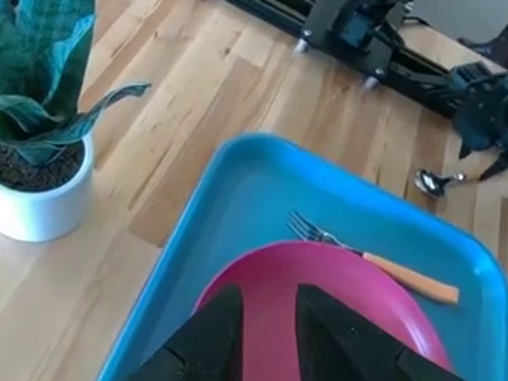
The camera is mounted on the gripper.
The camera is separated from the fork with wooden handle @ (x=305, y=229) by 20.5 inches.
